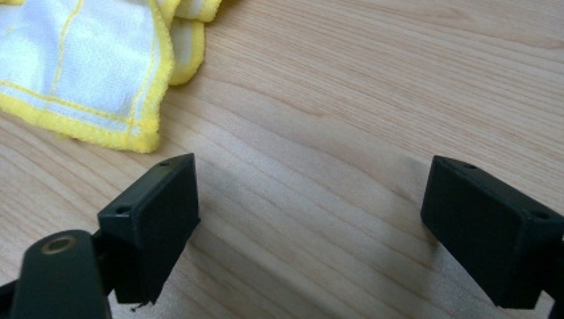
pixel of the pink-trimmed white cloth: can't see any pink-trimmed white cloth
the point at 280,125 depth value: 4.7 in
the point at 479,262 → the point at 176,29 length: 5.8 in
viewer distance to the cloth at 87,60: 4.2 in
